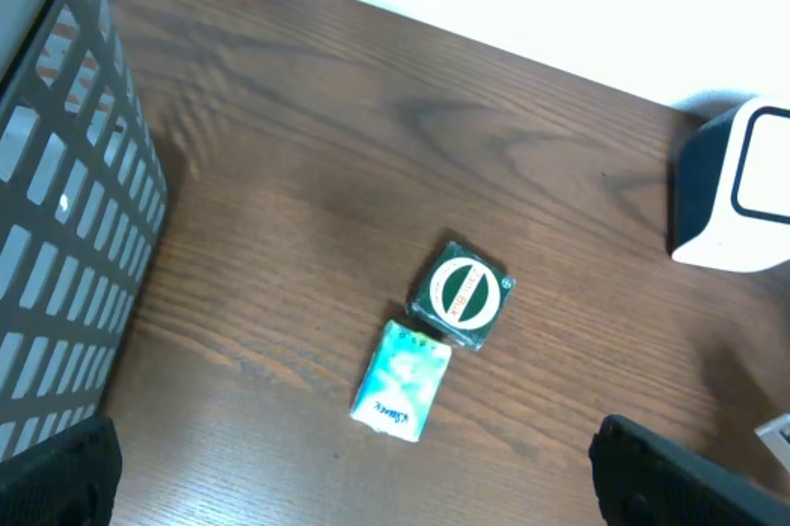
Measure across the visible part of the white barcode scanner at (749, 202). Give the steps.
Physical size ~ 14.6 cm
Edges: (743, 272), (759, 98)
Apparent size = sqrt((759 - 743)**2 + (272 - 98)**2) = 175 px
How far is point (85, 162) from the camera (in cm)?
21.3
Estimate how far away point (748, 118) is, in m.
0.368
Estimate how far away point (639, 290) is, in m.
0.423
